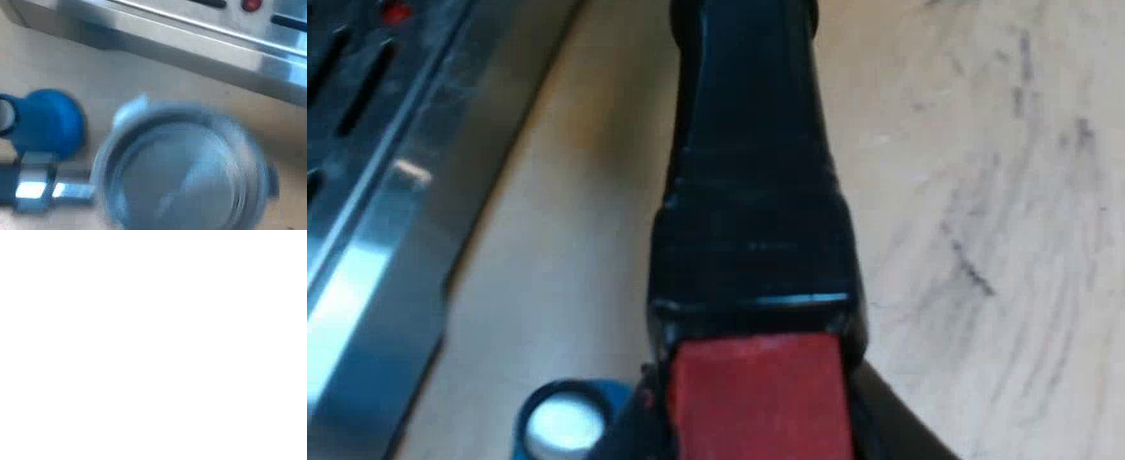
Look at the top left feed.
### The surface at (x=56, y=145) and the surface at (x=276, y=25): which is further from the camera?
That would be the surface at (x=56, y=145).

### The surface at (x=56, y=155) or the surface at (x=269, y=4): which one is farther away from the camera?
The surface at (x=56, y=155) is more distant.

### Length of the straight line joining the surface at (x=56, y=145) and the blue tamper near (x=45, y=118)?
Estimated: 2.4cm.

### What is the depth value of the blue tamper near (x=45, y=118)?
Depth: 35.6cm.

